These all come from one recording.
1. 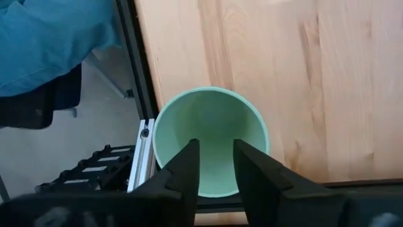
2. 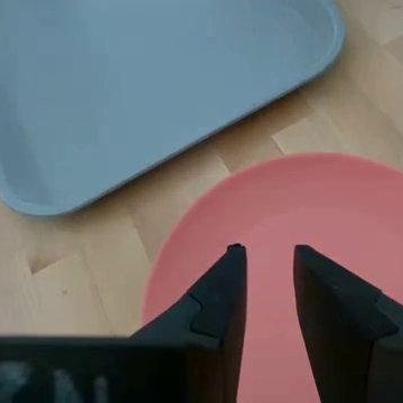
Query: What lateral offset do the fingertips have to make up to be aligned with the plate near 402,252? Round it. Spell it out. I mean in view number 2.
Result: Right by five inches.
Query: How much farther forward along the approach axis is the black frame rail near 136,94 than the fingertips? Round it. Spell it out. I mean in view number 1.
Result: Six inches.
